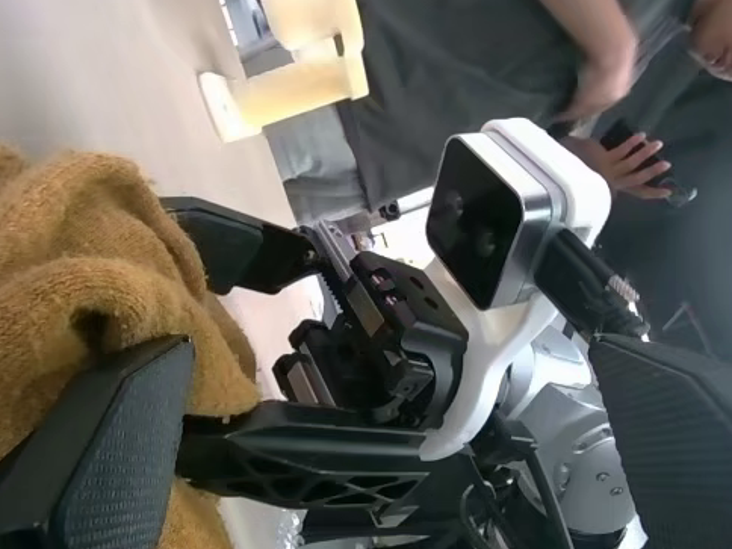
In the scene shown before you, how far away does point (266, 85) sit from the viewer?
1.478 ft

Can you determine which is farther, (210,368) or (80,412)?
(210,368)

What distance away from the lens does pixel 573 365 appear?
22.8cm

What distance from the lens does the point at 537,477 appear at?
0.708 ft

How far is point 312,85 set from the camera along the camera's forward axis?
452 mm

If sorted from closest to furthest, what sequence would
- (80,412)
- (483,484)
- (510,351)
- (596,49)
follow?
(80,412) < (510,351) < (483,484) < (596,49)

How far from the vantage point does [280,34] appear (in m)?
0.385

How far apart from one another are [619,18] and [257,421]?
932 millimetres

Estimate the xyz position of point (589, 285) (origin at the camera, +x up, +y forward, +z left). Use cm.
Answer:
(-0.3, 14.5, -5.3)

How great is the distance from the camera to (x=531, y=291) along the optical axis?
16.4cm

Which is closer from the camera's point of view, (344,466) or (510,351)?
(344,466)

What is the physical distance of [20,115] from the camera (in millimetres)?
163

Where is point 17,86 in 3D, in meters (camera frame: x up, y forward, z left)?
(0.054, 0.167, 0.099)

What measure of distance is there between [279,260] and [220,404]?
98 mm

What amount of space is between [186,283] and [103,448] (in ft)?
0.253

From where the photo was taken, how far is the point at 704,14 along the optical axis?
0.927 m

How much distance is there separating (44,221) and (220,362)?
41mm

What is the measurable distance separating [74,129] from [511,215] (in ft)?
0.462

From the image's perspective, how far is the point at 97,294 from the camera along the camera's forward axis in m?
0.084

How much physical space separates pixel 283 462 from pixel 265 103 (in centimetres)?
38.0

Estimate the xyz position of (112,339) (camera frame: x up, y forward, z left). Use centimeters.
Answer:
(-1.0, 8.8, 3.8)

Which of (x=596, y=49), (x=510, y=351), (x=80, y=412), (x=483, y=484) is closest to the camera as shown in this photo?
(x=80, y=412)

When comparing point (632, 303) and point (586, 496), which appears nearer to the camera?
point (632, 303)
